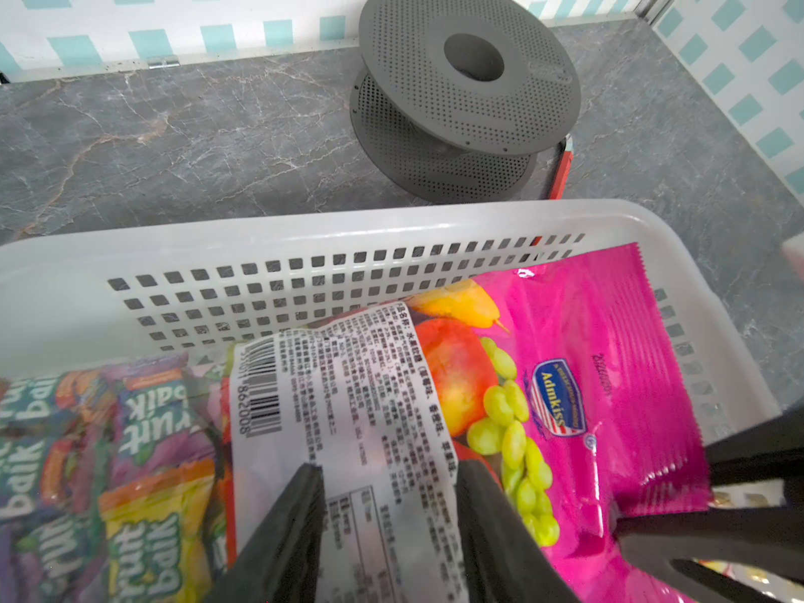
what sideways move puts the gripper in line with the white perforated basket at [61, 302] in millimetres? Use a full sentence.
The arm's lateral step to align the jaws with the white perforated basket at [61, 302] is 127 mm to the left.

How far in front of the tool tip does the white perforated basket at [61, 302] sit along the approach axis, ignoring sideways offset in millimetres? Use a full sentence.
Projected onto the approach axis, the distance from the fingertips to the white perforated basket at [61, 302] comes to 54 mm.

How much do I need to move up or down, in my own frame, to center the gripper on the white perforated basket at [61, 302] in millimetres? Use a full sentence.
The TCP, moving up or down in the tool frame to center on the white perforated basket at [61, 302], needs to go 25 mm up.

